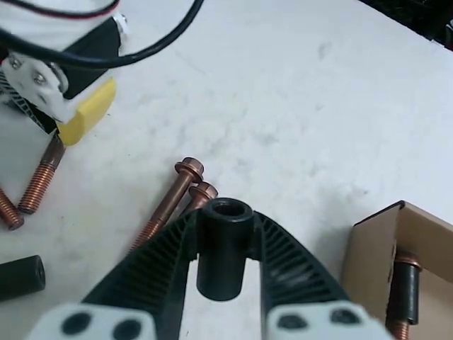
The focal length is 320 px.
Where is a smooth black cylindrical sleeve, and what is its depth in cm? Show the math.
Position in the image: (223, 248)
Endpoints: (223, 300), (229, 198)
Size in pixels = √((229 − 223)² + (300 − 198)²) = 102 px
Real size ≈ 4.3 cm
Distance = focal length × real size ÷ size in pixels = 320 × 4.3 ÷ 102 = 13.5 cm
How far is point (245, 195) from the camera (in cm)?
22.4
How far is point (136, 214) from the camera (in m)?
0.196
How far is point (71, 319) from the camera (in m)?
0.072
